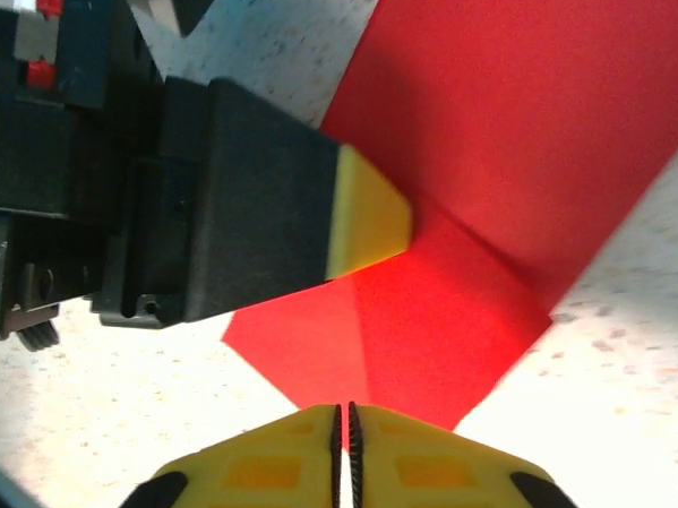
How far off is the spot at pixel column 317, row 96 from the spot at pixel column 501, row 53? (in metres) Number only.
0.063
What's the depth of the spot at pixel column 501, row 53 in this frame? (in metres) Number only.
0.129
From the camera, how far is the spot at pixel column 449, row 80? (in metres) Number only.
0.137
